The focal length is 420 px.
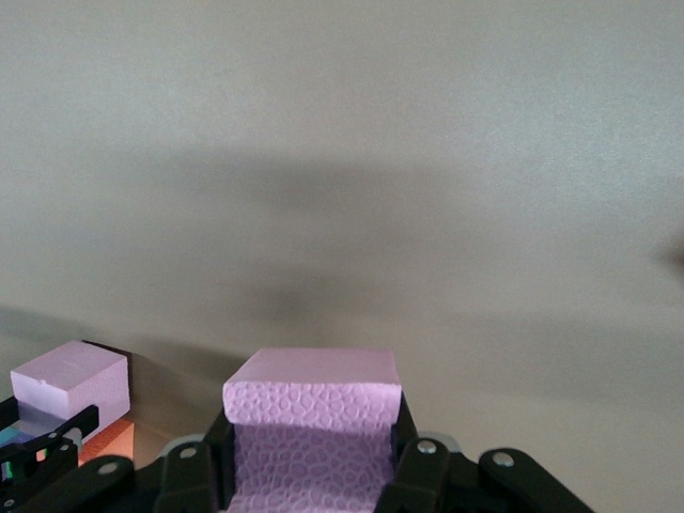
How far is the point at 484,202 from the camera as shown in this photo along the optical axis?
0.29 metres

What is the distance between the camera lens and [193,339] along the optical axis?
368 millimetres

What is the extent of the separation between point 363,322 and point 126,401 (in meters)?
0.24

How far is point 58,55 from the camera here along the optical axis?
1.091ft

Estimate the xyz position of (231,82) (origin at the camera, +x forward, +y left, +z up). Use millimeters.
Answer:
(307, 84, 131)

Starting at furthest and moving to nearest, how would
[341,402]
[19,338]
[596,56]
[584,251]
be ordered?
[19,338] > [584,251] > [596,56] > [341,402]

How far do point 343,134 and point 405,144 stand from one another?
0.04 m

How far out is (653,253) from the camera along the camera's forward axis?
274 millimetres

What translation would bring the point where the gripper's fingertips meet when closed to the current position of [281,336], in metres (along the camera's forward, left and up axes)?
(0.184, 0.042, -0.006)

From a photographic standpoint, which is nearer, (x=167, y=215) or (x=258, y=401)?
(x=258, y=401)

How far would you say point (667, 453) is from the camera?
302 mm

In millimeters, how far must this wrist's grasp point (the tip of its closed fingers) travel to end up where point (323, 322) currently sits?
174

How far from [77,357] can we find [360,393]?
0.34 m

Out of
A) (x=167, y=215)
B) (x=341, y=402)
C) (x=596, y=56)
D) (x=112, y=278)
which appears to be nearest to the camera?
(x=341, y=402)

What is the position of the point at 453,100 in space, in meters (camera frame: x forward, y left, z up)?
(0.278, -0.074, 0.106)

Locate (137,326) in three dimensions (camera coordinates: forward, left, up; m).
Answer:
(0.378, 0.190, -0.063)

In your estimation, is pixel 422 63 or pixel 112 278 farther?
pixel 112 278

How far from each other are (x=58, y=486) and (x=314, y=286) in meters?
0.24

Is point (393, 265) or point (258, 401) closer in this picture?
point (258, 401)

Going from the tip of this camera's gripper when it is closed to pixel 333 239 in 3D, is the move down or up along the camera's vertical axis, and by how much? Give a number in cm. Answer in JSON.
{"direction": "up", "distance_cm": 7.4}

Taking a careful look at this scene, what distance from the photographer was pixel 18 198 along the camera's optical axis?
0.37 metres

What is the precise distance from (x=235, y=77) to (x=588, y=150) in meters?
0.25

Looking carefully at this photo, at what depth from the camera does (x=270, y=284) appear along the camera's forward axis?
339 mm

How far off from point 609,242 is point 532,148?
83 millimetres

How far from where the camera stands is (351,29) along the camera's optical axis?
0.924ft

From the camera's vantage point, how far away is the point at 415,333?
32.3cm

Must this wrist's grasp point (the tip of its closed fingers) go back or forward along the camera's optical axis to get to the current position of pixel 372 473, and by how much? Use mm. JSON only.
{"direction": "back", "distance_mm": 36}
